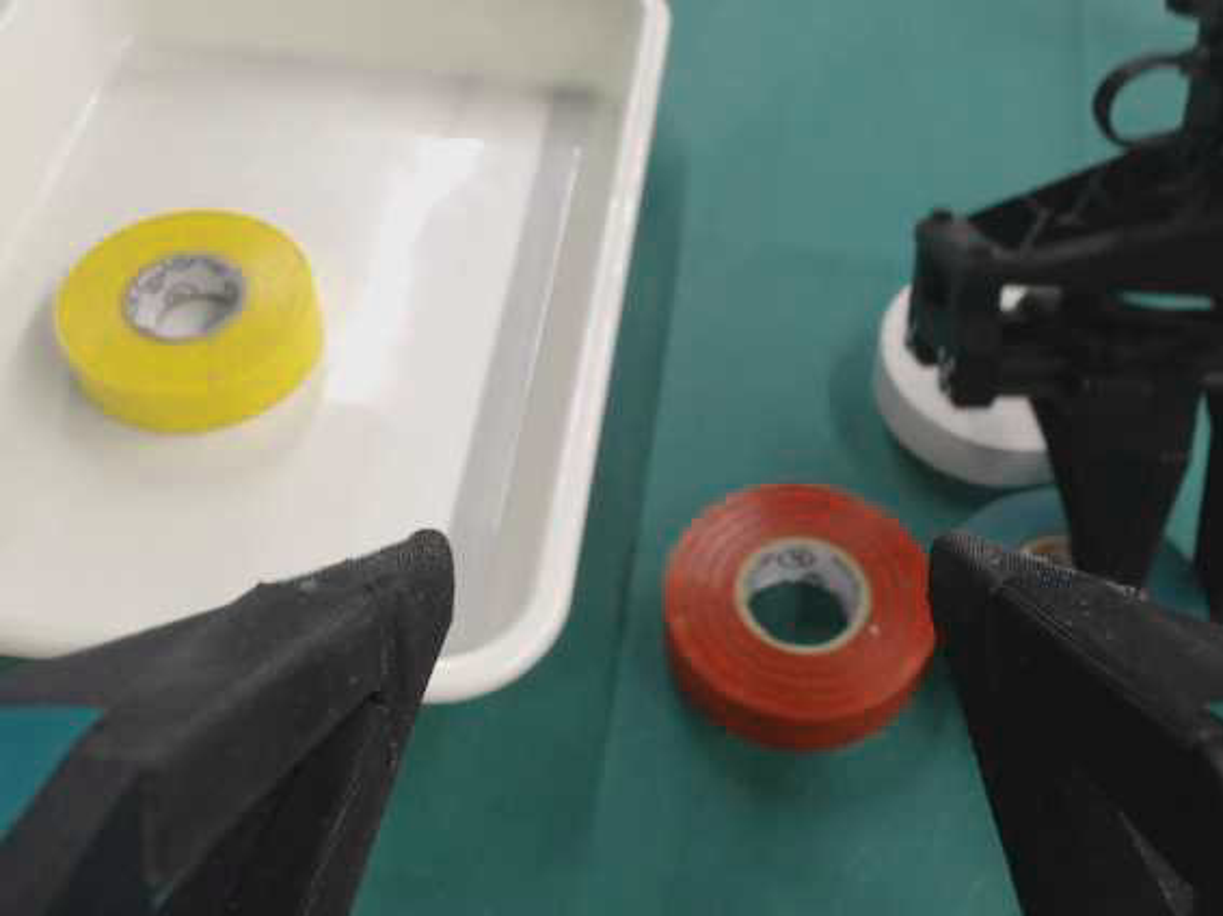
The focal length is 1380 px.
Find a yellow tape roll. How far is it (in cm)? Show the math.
Position in the image: (189, 314)
Opposite edges: (66, 352), (314, 290)
Size in the image = √((314 - 66)² + (352 - 290)²) = 256 px
Physical size ≈ 7.2 cm
Depth = focal length × physical size / size in the image = 1380 × 7.2 / 256 = 38.8 cm
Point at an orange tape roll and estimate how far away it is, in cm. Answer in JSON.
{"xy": [781, 692], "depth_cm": 34.8}
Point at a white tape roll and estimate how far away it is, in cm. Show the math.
Position in the image: (986, 448)
Opposite edges: (880, 343), (1029, 484)
Size in the image = √((1029 - 880)² + (484 - 343)²) = 205 px
Physical size ≈ 6.2 cm
Depth = focal length × physical size / size in the image = 1380 × 6.2 / 205 = 41.7 cm
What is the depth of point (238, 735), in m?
0.10
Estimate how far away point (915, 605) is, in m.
0.36
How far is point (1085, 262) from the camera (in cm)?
28.6
